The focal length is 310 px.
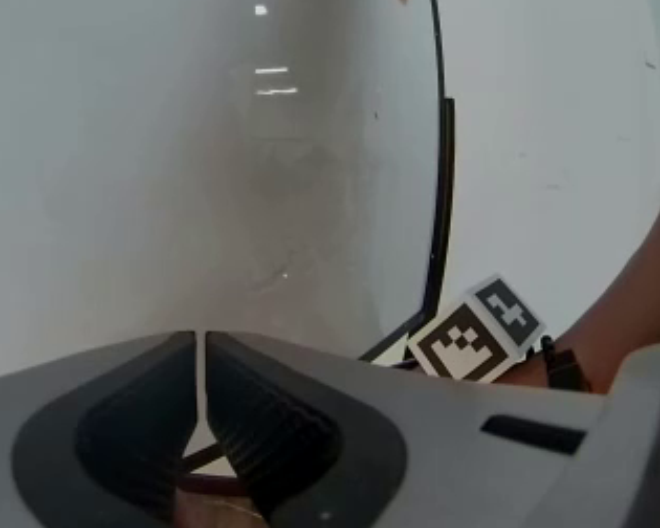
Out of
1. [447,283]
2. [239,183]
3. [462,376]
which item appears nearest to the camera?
[239,183]

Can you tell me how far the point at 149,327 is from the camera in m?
0.168

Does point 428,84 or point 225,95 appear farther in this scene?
point 428,84

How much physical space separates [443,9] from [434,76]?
0.125 metres

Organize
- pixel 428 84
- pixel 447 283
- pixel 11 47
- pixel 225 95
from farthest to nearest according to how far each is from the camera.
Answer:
pixel 447 283, pixel 428 84, pixel 225 95, pixel 11 47

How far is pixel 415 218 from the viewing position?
0.430m

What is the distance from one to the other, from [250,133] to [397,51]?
9.41 inches

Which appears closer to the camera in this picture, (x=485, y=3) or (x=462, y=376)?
(x=462, y=376)

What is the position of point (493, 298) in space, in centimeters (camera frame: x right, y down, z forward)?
(13.5, 3.2, 27.7)

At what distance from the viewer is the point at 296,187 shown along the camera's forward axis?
9.19 inches

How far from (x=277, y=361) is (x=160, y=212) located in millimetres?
109

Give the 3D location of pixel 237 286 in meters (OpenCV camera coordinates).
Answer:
(-0.061, 0.017, 0.213)

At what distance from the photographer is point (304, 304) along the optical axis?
0.920 feet

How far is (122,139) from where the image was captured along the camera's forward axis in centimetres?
12.2

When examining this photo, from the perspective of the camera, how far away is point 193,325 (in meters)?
0.193

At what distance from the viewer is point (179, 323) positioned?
0.184 meters

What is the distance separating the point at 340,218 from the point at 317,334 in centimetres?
10.9

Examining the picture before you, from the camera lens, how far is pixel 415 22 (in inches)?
13.61

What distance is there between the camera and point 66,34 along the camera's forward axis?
0.267 feet

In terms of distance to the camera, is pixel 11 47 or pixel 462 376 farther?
pixel 462 376

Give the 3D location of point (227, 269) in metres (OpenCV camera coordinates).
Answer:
(-0.065, 0.005, 0.201)

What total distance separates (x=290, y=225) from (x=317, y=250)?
44 millimetres

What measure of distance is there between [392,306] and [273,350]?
354 mm
